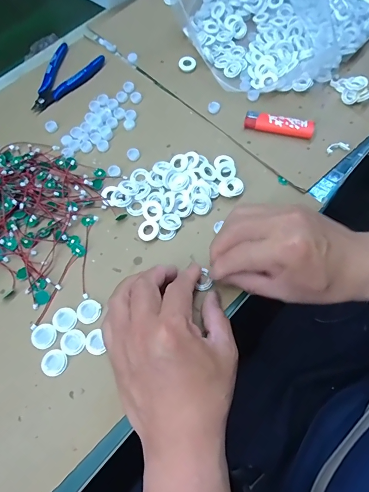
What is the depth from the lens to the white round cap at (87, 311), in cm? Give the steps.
Opposite edges: (76, 311), (101, 311)
Real size parallel to the image plane ≈ 2.4 cm
Apparent size = 101 - 76 = 25 px
Focal length ≈ 340 px
Depth = focal length × real size / apparent size = 340 × 2.4 / 25 = 32.6 cm
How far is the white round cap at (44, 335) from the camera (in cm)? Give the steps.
Opposite edges: (44, 323), (44, 349)
Real size parallel to the image plane ≈ 2.5 cm
Apparent size = 349 - 323 = 26 px
Depth = focal length × real size / apparent size = 340 × 2.5 / 26 = 32.7 cm
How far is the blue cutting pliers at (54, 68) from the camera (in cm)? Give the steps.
Opposite edges: (64, 42), (35, 111)
Real size parallel to the image plane ≈ 10.0 cm
Apparent size = √((64 - 35)² + (111 - 42)²) = 75 px
Depth = focal length × real size / apparent size = 340 × 10.0 / 75 = 45.3 cm
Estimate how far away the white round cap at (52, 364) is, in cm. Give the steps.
Opposite edges: (54, 349), (54, 377)
Real size parallel to the image plane ≈ 2.5 cm
Apparent size = 377 - 349 = 28 px
Depth = focal length × real size / apparent size = 340 × 2.5 / 28 = 30.4 cm
